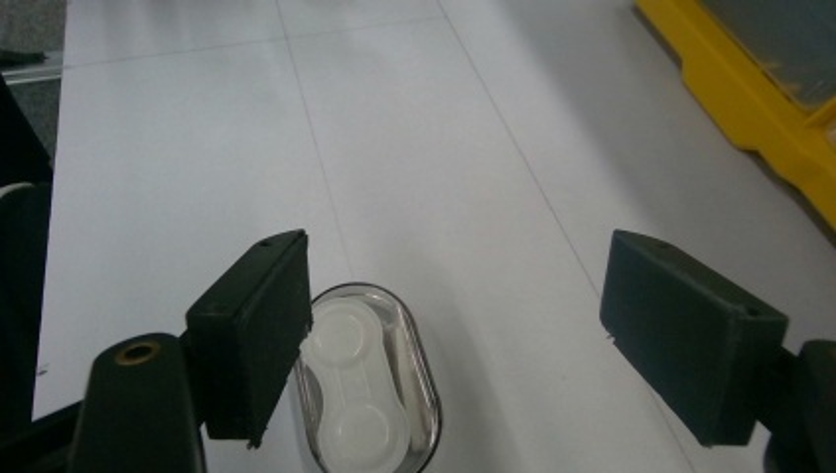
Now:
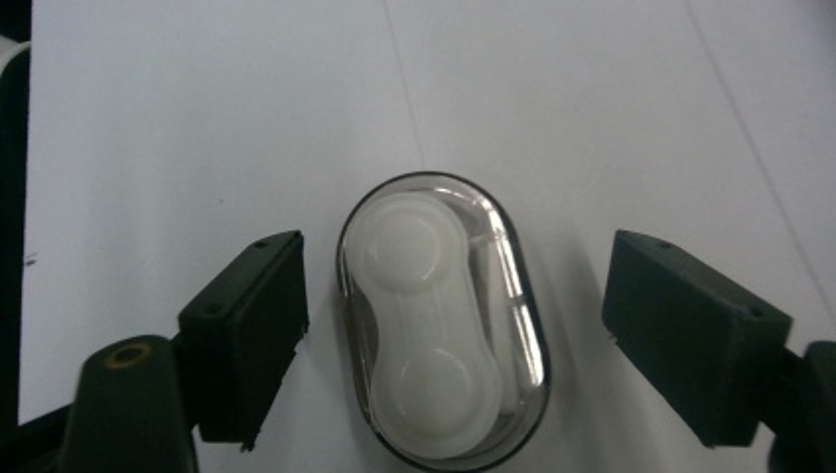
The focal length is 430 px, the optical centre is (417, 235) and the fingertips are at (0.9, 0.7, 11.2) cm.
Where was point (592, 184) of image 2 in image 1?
[467, 284]
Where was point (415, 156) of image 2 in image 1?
[346, 272]
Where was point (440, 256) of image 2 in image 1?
[364, 339]
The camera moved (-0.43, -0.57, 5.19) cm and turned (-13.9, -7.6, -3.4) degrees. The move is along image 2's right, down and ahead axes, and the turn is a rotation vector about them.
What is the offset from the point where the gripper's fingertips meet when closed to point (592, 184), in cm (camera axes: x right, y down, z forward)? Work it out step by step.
Match in image 1: (467, 284)
Lens distortion: small
Without the rotation = (467, 284) rotated by (13.9, 7.6, 3.4) degrees = (526, 184)
Shift in x = 526 - 592 = -66 px
Pixels from centre = 526 - 417 = 109 px
Depth = (focal length * move right - pixels from centre * move ahead) / shift = (430 * (-0.43) - 109 * 5.19) / (-66) = (-184.9 - 565.71) / (-66) = -750.61 / (-66) = 11.4 cm
Right of the camera = (x - centre x) * depth / focal length = (592 - 417) * 11.4 / 430 = 4.6 cm
Down from the camera = (y - centre y) * depth / focal length = (184 - 235) * 11.4 / 430 = -1.4 cm
Offset = (right, down, depth) - fingertips = (4.6, -1.4, 11.4) - (0.9, 0.7, 11.2) = (3.7, -2.1, 0.2) cm
Between the fingers? no
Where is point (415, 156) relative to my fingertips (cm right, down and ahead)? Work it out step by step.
Match in image 1: (346, 272)
Lens distortion: small
Without the rotation = (346, 272) rotated by (13.9, 7.6, 3.4) degrees = (405, 165)
Shift in x = 405 - 415 = -10 px
Pixels from centre = 405 - 417 = -12 px
Depth = (focal length * move right - pixels from centre * move ahead) / shift = (430 * (-0.43) - (-12) * 5.19) / (-10) = (-184.9 - (-62.28)) / (-10) = -122.62 / (-10) = 12.3 cm
Right of the camera = (x - centre x) * depth / focal length = (415 - 417) * 12.3 / 430 = -0.1 cm
Down from the camera = (y - centre y) * depth / focal length = (156 - 235) * 12.3 / 430 = -2.3 cm
Offset = (right, down, depth) - fingertips = (-0.1, -2.3, 12.3) - (0.9, 0.7, 11.2) = (-1.0, -3.0, 1.1) cm
Between the fingers? no
